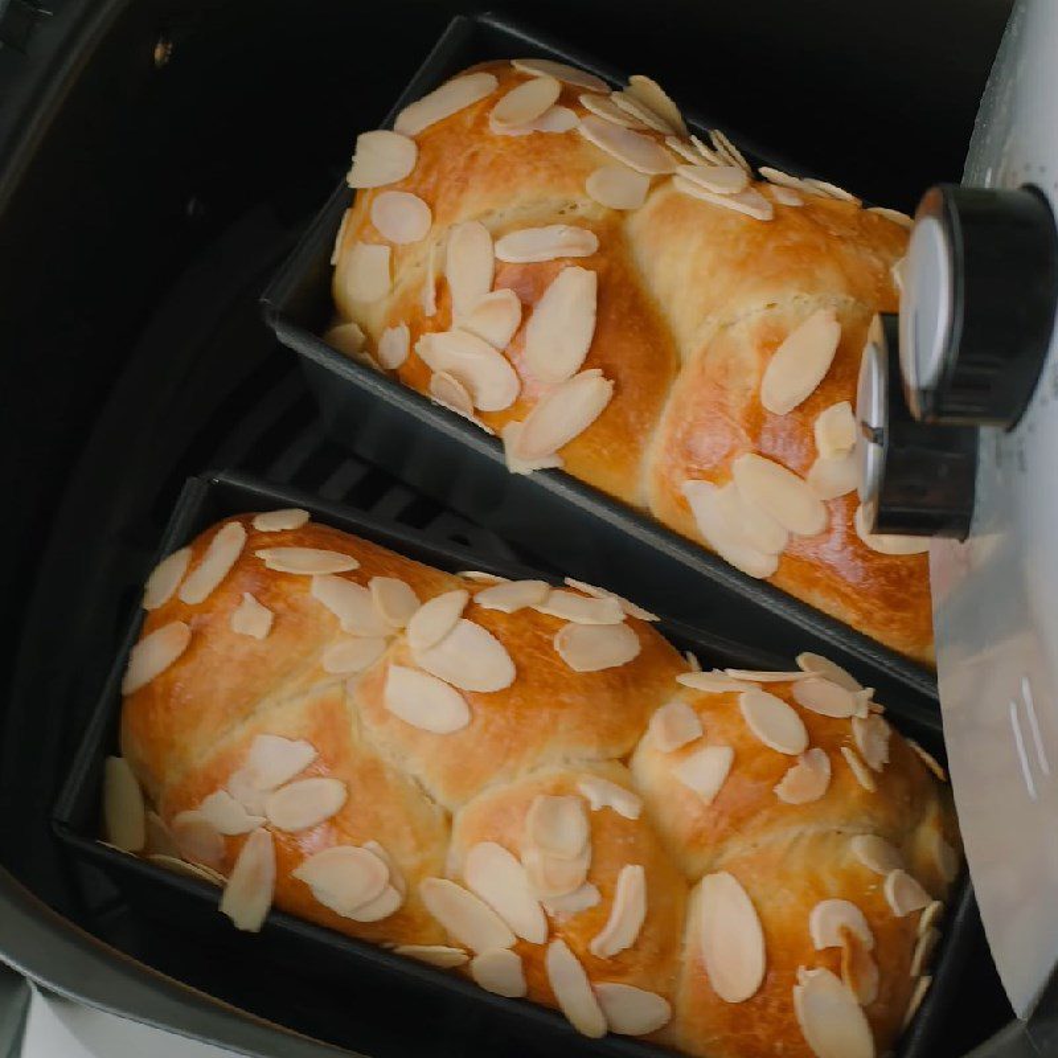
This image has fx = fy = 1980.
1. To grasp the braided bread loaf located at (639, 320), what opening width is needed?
7.6 centimeters
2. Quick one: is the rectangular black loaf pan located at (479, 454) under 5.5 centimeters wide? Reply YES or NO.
NO
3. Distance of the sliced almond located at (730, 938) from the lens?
35.8 centimeters
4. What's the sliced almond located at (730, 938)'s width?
1.1 centimeters
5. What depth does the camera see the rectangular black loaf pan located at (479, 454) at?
39.7 centimeters
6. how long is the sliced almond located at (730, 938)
2.4 centimeters
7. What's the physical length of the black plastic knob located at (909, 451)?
3.2 centimeters
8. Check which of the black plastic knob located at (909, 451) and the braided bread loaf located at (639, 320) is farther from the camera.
the braided bread loaf
